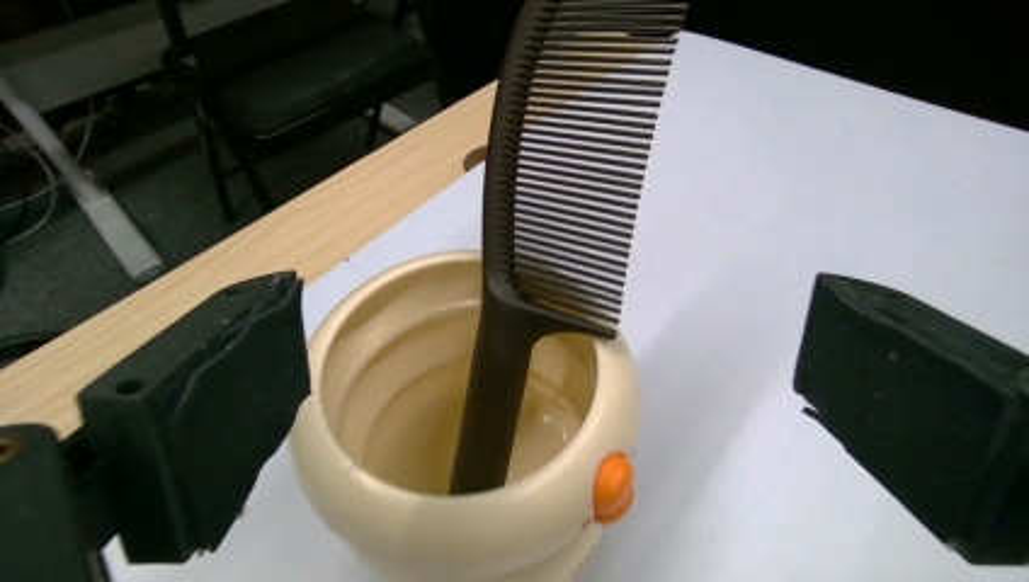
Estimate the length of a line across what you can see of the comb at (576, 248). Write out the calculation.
True size: about 4.1 cm
Edges: (483, 228), (628, 260)
Apparent size = sqrt((628 - 483)^2 + (260 - 228)^2) = 148 px
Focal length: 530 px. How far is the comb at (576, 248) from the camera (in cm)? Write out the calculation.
Depth = focal length * true size / apparent size = 530 * 4.1 / 148 = 14.7 cm
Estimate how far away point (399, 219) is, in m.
0.361
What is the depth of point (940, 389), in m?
0.068
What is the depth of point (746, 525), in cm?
21.1
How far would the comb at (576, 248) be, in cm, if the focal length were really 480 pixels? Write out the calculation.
Depth = focal length * true size / apparent size = 480 * 4.1 / 148 = 13.3 cm
